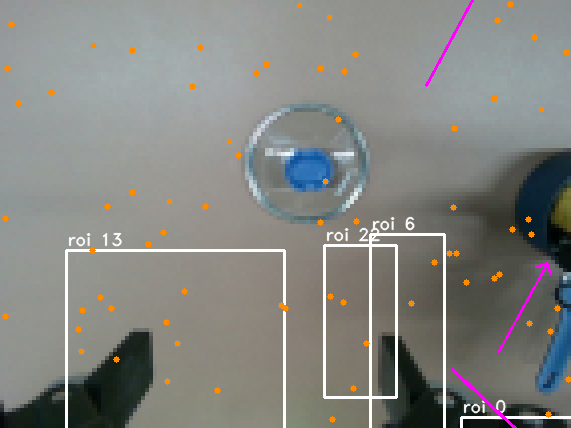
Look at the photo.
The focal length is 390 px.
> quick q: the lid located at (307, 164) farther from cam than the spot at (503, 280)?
nope
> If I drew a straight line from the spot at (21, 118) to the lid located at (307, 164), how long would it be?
I get 416 mm.
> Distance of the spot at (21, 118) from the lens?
I'd say 551 mm.
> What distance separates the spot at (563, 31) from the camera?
497 mm from the camera.
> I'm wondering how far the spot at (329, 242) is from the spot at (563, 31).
Roughly 421 mm in a straight line.
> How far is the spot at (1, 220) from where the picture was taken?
Close to 594 mm.
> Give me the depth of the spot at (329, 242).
About 585 mm.
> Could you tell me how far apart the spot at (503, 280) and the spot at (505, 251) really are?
The distance is about 48 mm.
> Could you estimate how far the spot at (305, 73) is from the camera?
522 mm from the camera.
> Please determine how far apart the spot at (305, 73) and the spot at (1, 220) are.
510 mm
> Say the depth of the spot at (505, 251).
580 mm, roughly.
